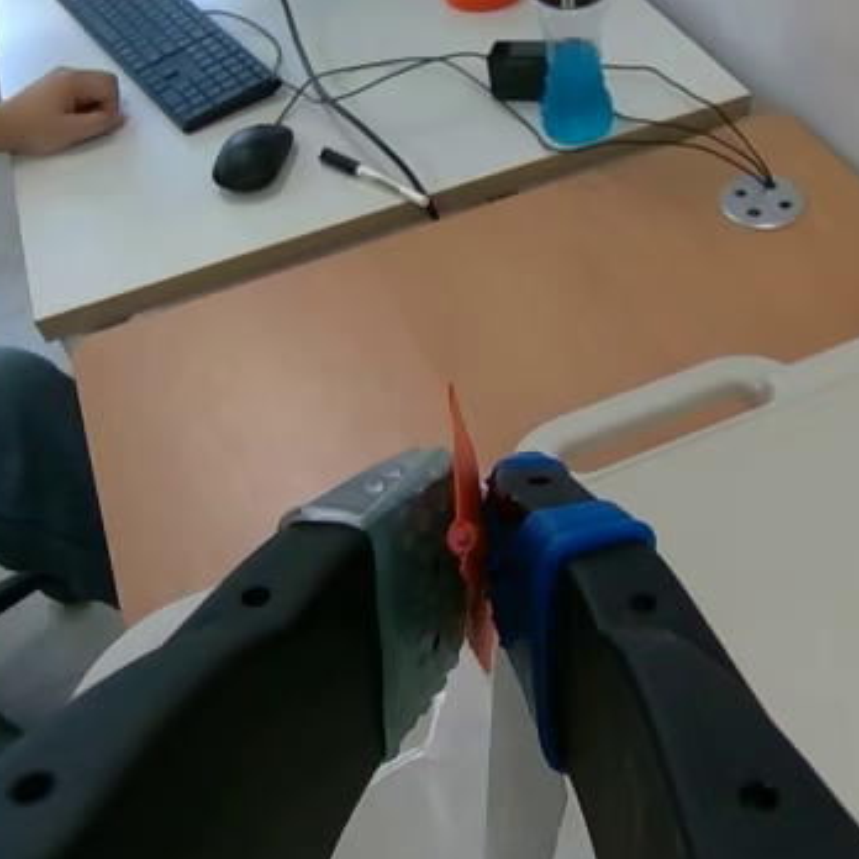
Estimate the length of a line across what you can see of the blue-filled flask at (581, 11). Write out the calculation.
Physical size ≈ 5.5 cm
Edge pixels: (540, 13), (604, 10)
Size in the image = sqrt((604 - 540)^2 + (13 - 10)^2) = 64 px
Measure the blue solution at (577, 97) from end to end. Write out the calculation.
Physical size ≈ 9.0 cm
Edge pixels: (577, 40), (577, 144)
Size in the image = 144 - 40 = 104 px
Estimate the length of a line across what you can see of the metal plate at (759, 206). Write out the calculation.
Physical size ≈ 7.1 cm
Edge pixels: (722, 202), (803, 202)
Size in the image = 803 - 722 = 81 px
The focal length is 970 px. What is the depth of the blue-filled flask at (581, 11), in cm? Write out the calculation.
Depth = focal length * physical size / size in the image = 970 * 5.5 / 64 = 83.4 cm
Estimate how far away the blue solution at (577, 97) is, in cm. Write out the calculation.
Depth = focal length * physical size / size in the image = 970 * 9.0 / 104 = 83.9 cm
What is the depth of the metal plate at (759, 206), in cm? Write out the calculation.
Depth = focal length * physical size / size in the image = 970 * 7.1 / 81 = 85.0 cm
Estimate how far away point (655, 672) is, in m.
0.079
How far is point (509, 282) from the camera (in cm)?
80.9
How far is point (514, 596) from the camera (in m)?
0.111
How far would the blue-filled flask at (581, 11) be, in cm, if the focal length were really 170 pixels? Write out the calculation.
Depth = focal length * physical size / size in the image = 170 * 5.5 / 64 = 14.6 cm
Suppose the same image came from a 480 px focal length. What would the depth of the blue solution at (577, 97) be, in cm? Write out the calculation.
Depth = focal length * physical size / size in the image = 480 * 9.0 / 104 = 41.5 cm
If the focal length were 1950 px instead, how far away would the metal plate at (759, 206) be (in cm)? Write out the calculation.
Depth = focal length * physical size / size in the image = 1950 * 7.1 / 81 = 170.9 cm
